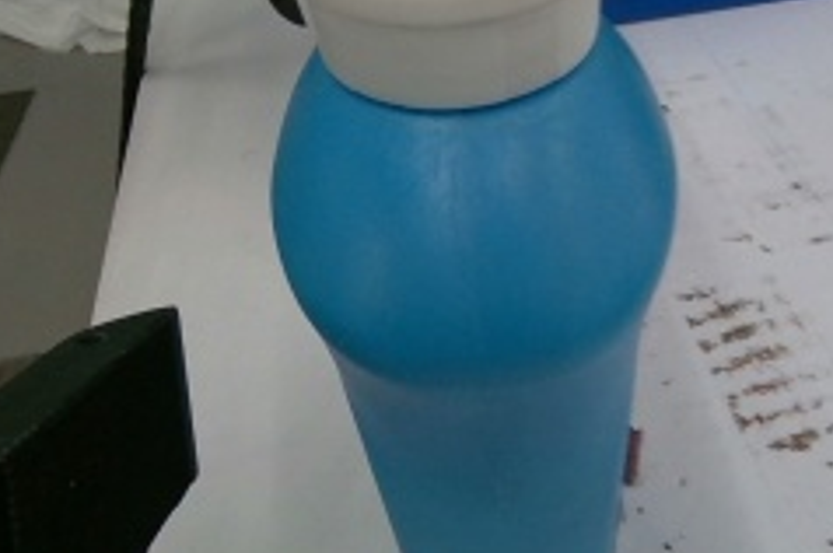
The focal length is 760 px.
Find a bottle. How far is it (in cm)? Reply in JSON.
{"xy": [474, 194], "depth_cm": 7.8}
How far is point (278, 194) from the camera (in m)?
0.092
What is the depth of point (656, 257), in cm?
8.9
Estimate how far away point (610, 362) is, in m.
0.092
